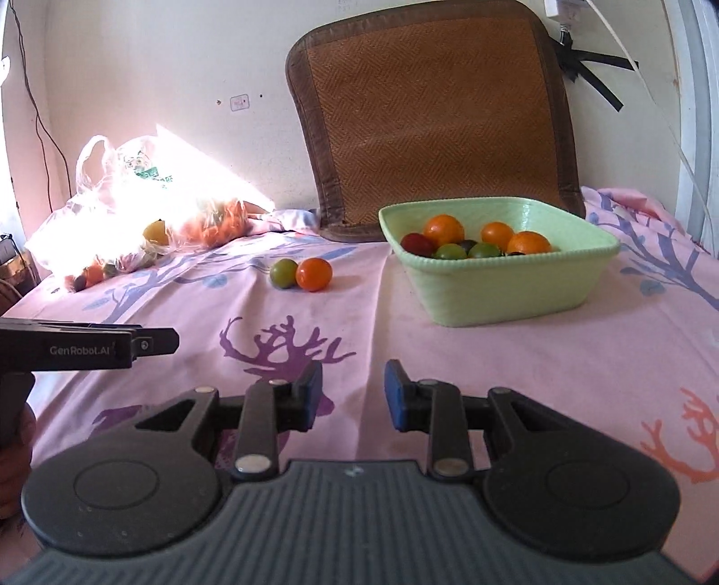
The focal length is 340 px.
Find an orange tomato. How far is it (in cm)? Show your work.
Pixel: (313, 275)
Opposite edges: (295, 274), (332, 274)
Size in pixels = 332 - 295 = 37 px
True size: about 3.1 cm
Distance = focal length * true size / size in pixels = 340 * 3.1 / 37 = 28.5 cm
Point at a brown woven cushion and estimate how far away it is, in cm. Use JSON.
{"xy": [432, 100], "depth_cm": 38.6}
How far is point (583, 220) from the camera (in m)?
0.23
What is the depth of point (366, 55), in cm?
37.0
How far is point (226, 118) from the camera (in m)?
0.46
